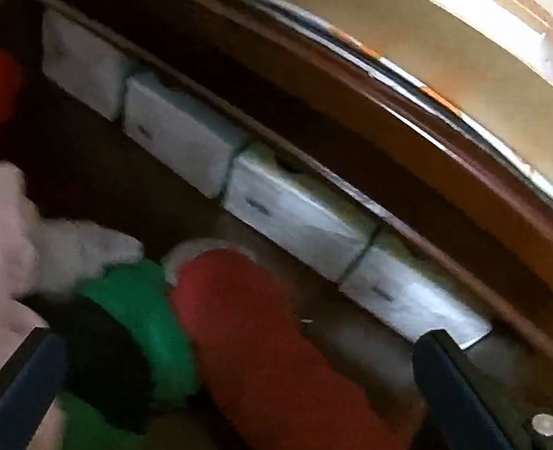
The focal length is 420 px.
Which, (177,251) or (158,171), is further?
(158,171)

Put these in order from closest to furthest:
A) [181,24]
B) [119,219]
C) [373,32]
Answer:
[373,32]
[181,24]
[119,219]

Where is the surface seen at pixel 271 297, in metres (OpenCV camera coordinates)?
(-0.002, 0.033, 0.194)

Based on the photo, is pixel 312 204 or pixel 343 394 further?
pixel 312 204

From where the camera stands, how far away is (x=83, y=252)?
172 mm

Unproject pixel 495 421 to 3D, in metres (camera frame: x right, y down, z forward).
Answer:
(0.045, 0.039, 0.070)

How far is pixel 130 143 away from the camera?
286mm

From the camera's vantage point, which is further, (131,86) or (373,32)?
(131,86)

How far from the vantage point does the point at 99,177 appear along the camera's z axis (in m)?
0.260

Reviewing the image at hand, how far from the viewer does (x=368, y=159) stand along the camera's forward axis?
0.154 metres

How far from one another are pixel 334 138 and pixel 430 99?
0.042 meters

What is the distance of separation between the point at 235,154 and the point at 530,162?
0.168 metres

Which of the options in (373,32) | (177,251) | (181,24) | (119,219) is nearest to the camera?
(373,32)

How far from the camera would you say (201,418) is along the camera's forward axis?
19.0 cm

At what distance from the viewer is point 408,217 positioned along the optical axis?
0.530ft

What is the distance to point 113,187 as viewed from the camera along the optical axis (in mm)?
259

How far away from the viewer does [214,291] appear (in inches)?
7.33

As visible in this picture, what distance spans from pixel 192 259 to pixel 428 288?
0.433ft

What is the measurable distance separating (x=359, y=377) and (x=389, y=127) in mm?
156

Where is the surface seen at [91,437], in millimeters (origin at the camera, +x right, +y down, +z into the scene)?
(-69, 82, 135)

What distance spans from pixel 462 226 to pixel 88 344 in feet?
0.496

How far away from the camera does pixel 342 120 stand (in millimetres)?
145

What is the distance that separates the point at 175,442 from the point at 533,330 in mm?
173
